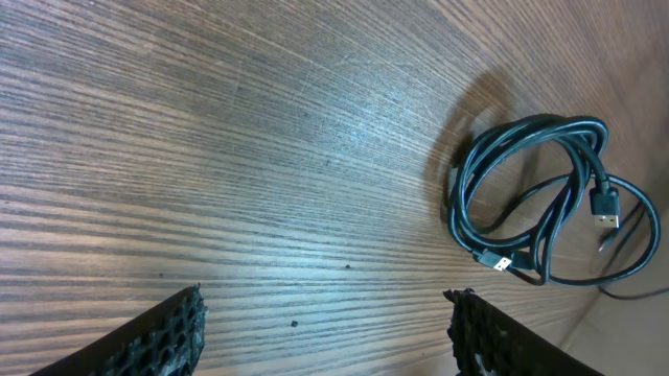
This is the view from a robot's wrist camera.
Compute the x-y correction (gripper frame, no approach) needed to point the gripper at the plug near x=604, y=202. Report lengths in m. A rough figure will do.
right: 0.18 m and down: 0.03 m
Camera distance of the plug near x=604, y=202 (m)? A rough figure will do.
0.22 m
